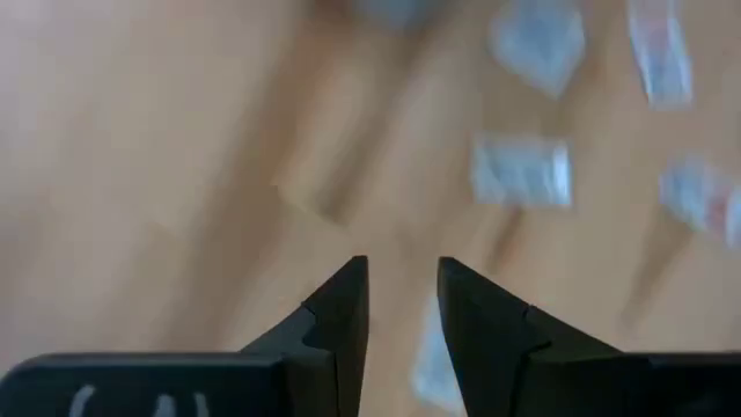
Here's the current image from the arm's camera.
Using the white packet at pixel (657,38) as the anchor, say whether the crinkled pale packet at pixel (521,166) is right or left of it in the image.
left

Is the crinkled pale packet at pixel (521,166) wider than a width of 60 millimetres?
no

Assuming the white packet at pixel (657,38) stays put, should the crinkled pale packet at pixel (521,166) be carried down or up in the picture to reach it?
up

